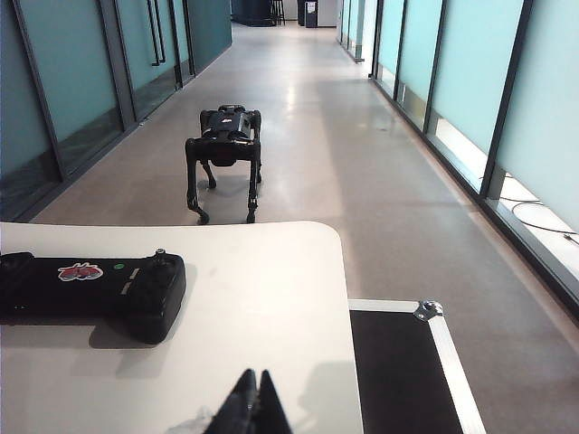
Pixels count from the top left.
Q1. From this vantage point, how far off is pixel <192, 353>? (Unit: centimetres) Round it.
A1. 38 centimetres

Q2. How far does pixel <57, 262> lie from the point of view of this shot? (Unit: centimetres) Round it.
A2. 46 centimetres

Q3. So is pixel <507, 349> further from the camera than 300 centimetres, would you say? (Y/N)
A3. N

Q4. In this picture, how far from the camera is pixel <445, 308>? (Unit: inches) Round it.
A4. 57 inches

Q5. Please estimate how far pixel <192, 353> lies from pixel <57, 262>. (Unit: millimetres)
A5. 198 millimetres

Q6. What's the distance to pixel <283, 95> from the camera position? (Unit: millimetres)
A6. 4278 millimetres

